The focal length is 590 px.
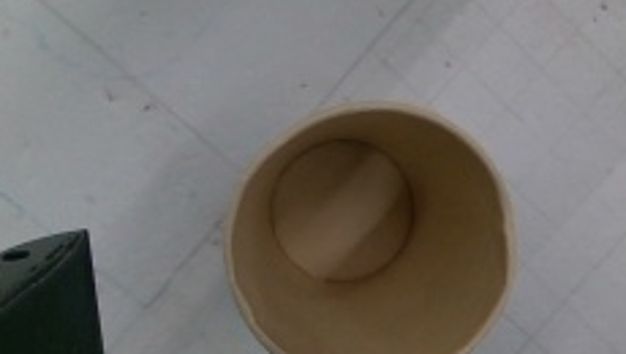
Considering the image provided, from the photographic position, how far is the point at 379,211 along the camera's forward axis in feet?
0.73

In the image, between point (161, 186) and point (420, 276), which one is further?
point (161, 186)

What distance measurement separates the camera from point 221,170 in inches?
8.64

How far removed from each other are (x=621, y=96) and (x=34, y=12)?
219mm

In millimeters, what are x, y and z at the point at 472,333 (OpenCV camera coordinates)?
(40, 39, 145)

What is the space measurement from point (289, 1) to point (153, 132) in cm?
6.8

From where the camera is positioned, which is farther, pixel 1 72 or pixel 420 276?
pixel 1 72

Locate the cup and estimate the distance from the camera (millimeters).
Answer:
(371, 246), 222 millimeters

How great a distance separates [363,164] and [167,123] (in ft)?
0.24

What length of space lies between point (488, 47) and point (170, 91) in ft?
0.39

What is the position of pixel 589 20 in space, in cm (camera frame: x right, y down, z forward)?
(10.4, -5.9, 22.5)

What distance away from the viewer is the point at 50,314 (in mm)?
79

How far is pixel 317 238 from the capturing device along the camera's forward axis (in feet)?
0.72

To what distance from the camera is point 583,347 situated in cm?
23.0

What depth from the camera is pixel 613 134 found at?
0.23 meters

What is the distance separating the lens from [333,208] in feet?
0.72

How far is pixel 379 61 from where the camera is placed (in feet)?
0.72

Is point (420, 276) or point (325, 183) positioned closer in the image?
point (420, 276)
